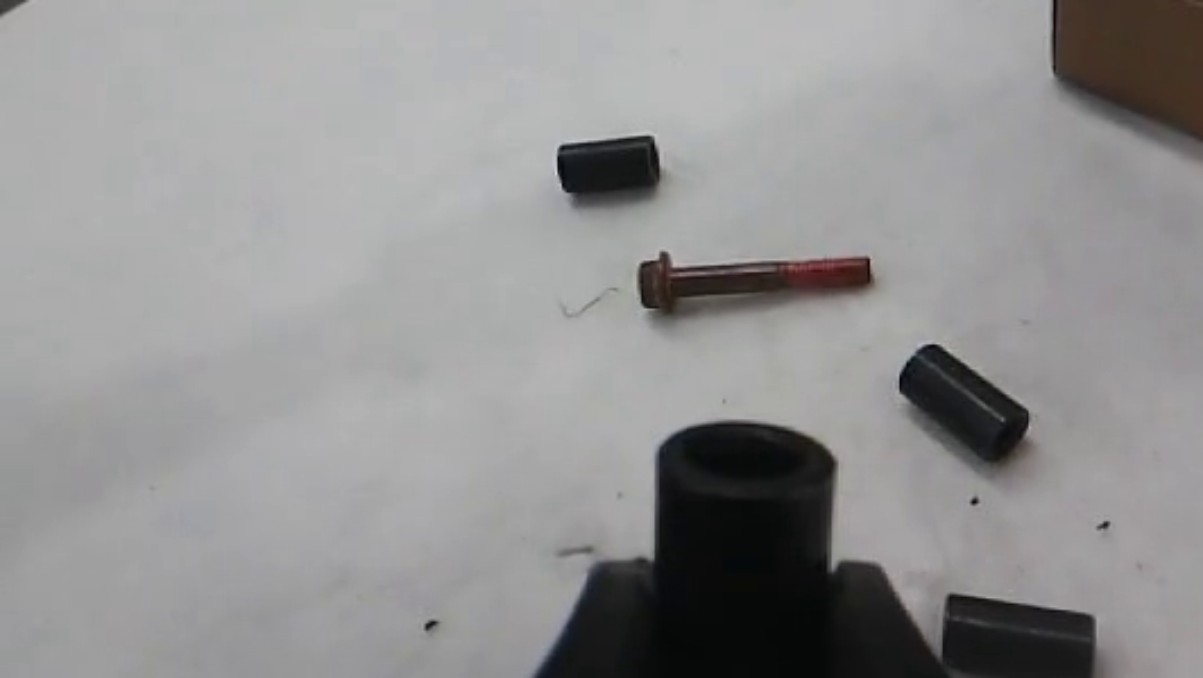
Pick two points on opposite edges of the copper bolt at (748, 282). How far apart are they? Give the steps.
Real span: about 7.2 cm
Endpoints: (640, 282), (871, 282)
Span in pixels = 871 - 640 = 231 px
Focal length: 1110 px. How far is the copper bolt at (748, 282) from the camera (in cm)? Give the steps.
Depth = focal length * real span / span in pixels = 1110 * 7.2 / 231 = 34.6 cm
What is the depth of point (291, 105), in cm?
46.1
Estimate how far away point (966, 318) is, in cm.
33.5
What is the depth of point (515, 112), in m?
0.434
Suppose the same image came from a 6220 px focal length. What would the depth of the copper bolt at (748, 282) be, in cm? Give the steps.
Depth = focal length * real span / span in pixels = 6220 * 7.2 / 231 = 193.9 cm
